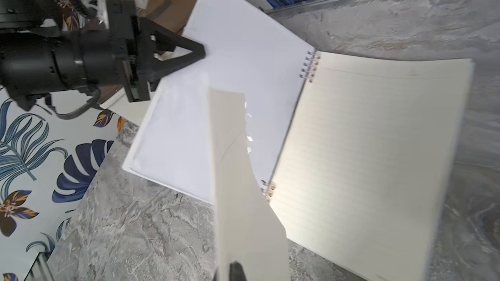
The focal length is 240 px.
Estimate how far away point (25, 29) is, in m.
0.234
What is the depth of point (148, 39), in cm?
26.5
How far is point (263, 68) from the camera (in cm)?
35.0
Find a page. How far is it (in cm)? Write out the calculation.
Location: (364, 167)
Edges: (339, 265), (389, 60)
Span in pixels = √((389 - 339)² + (265 - 60)²) = 211 px
Actual span ≈ 26.9 cm
Depth = focal length × actual span / span in pixels = 240 × 26.9 / 211 = 30.6 cm
